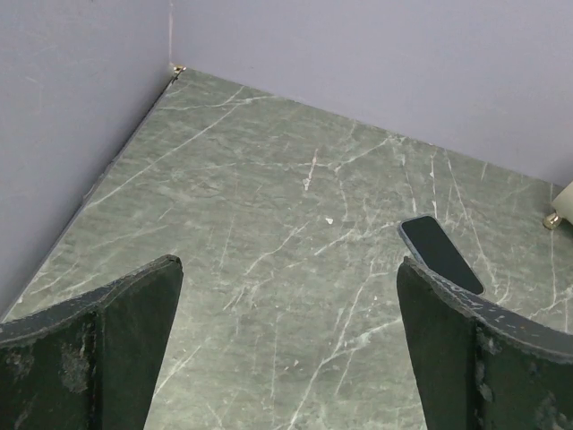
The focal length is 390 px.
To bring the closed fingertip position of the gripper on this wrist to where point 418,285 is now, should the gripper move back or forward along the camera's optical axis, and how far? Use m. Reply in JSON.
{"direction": "back", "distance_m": 0.030}

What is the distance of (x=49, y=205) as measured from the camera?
47.5cm

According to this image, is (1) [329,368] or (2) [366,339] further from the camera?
(2) [366,339]

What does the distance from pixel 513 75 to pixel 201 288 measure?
613mm

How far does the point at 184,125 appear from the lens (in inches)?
25.46

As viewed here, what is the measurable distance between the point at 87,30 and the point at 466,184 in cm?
64.2

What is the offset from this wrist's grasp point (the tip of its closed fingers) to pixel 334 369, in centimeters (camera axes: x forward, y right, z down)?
(29.9, 5.6, 16.3)

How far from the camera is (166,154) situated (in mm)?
599

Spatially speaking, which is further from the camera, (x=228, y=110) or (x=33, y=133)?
(x=228, y=110)

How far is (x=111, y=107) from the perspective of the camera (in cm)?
56.6

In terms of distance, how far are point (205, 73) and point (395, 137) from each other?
15.31 inches

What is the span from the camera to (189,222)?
1.747 ft

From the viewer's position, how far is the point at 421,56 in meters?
0.652

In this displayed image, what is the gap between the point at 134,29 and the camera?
574mm

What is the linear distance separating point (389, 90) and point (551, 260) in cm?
40.9

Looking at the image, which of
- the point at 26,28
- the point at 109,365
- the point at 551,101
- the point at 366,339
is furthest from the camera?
the point at 551,101

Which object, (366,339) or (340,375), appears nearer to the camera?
(340,375)

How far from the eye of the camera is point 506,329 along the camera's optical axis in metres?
0.078

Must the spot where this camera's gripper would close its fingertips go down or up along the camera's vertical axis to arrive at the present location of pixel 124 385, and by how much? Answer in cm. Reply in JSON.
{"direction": "down", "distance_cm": 2.7}

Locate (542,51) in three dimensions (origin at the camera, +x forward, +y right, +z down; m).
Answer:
(0.602, 0.414, -0.265)

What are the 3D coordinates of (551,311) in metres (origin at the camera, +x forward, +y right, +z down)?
(0.569, 0.407, 0.148)

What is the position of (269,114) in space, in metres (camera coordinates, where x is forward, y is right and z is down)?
(0.714, -0.029, -0.185)

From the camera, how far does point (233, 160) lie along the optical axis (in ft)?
2.039

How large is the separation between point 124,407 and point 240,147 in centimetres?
56.3

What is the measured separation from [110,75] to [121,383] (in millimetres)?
534

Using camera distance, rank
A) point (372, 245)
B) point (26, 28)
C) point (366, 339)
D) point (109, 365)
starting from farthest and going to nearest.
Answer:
point (372, 245) > point (366, 339) > point (26, 28) > point (109, 365)

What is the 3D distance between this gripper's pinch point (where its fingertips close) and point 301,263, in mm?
383
